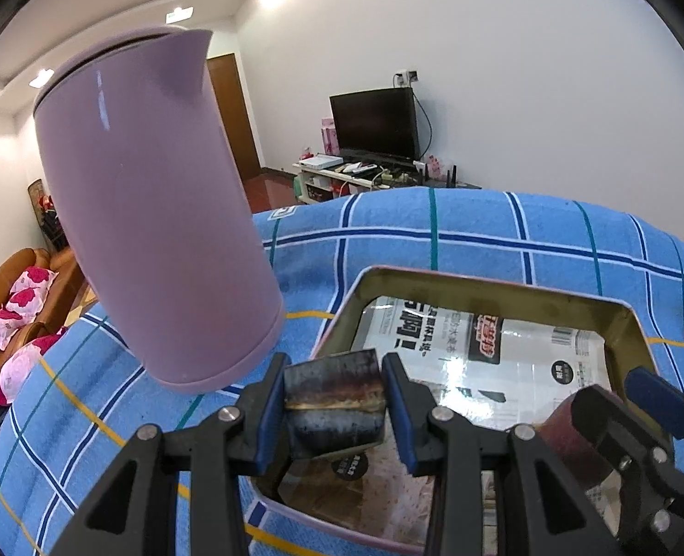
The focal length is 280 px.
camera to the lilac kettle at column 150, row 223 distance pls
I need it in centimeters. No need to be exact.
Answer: approx. 12 cm
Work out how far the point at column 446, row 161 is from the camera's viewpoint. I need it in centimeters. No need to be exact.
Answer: approx. 144 cm
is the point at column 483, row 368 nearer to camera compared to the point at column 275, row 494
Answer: no
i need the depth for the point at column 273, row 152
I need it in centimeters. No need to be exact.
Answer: approx. 351 cm
